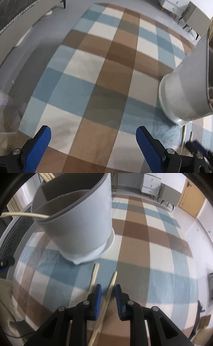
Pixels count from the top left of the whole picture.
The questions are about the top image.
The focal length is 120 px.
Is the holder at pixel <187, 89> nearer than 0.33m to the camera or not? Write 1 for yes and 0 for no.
1
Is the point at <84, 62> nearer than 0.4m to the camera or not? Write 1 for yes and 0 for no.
1
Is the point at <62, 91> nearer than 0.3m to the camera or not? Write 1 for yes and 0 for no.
1
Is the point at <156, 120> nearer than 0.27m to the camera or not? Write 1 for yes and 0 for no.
1
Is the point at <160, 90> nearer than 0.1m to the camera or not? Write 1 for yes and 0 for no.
0
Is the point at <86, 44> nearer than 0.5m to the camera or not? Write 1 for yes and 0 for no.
1
